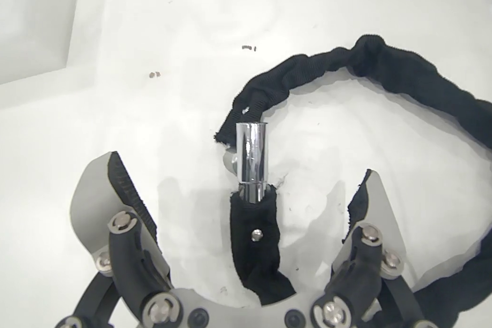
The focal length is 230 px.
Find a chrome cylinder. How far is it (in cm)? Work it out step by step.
Location: (253, 151)
Edges: (251, 123), (253, 203)
Size in the image = sqrt((253 - 251)^2 + (203 - 123)^2) = 80 px
Real size ≈ 4.3 cm
Distance from the camera = focal length * real size / size in the image = 230 * 4.3 / 80 = 12.4 cm
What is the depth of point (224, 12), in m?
0.193
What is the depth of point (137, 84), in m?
0.185
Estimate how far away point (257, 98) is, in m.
0.154
